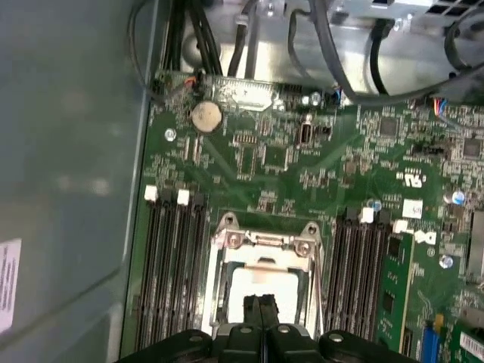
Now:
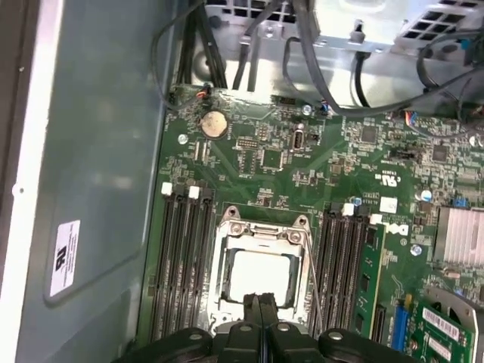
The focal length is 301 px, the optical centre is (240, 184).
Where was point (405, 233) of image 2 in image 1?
[433, 242]
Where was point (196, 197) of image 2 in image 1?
[186, 203]
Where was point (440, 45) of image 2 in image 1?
[469, 22]
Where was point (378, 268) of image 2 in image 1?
[406, 286]
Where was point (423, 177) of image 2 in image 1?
[453, 176]
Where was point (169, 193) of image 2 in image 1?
[153, 199]
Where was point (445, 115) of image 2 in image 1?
[476, 103]
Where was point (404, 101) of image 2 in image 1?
[430, 87]
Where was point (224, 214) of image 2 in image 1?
[220, 222]
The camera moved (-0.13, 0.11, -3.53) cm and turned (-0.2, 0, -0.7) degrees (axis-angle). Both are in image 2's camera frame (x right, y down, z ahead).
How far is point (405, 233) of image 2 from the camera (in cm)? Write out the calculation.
In image 1: (433, 242)
Lens distortion: small
With the camera's turn undone = (433, 242) rotated by (0.2, 0, 0.7) degrees = (432, 243)
Parallax in x = 432 - 405 = 27 px
Pixels from centre = 432 - 240 = 192 px
Depth = (focal length × move right - pixels from centre × move ahead) / parallax = (301 × (-0.13) - 192 × (-3.53)) / 27 = (-39.13 - (-677.76)) / 27 = 638.63 / 27 = 23.7 cm
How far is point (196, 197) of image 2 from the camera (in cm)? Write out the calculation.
In image 1: (186, 203)
Lens distortion: small
With the camera's turn undone = (186, 203) rotated by (0.2, 0, 0.7) degrees = (186, 201)
Parallax in x = 186 - 196 = -10 px
Pixels from centre = 186 - 240 = -54 px
Depth = (focal length × move right - pixels from centre × move ahead) / parallax = (301 × (-0.13) - (-54) × (-3.53)) / (-10) = (-39.13 - 190.62) / (-10) = -229.75 / (-10) = 23.0 cm
